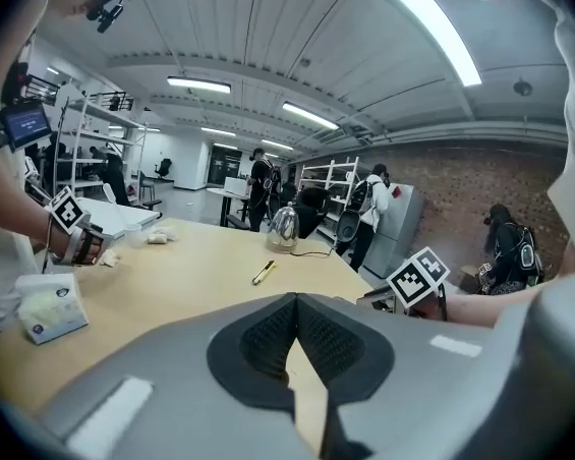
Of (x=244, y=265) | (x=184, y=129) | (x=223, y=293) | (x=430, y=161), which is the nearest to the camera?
(x=223, y=293)

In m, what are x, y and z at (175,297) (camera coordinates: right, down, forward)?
(-0.279, 0.172, 0.323)

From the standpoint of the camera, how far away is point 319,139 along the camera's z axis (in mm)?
3997

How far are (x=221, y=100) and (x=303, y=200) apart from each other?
3982 millimetres

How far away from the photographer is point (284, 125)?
373.7cm

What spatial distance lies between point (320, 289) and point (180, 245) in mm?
560

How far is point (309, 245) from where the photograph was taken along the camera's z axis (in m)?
0.894

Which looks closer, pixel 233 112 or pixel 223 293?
pixel 223 293

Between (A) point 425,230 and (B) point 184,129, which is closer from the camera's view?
(A) point 425,230

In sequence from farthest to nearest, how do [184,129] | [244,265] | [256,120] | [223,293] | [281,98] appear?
[184,129] > [256,120] > [281,98] > [244,265] > [223,293]

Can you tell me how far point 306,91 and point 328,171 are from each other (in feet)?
7.588

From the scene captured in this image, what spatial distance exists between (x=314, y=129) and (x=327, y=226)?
2841 mm

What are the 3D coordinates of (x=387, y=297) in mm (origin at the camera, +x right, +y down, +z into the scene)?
(192, 135, 255)

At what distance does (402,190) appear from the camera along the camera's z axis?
191.7 centimetres

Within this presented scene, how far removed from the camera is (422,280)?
0.634 feet

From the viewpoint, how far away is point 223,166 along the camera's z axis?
15.263 ft

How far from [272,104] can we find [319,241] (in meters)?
3.548

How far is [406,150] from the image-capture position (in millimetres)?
2277

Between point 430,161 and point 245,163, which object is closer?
point 430,161

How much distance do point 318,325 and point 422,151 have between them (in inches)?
133.53

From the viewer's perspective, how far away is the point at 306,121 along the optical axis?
11.307 feet

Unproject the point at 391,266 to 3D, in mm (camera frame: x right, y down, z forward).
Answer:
(1670, 608, 2170)

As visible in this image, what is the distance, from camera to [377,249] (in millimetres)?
2307
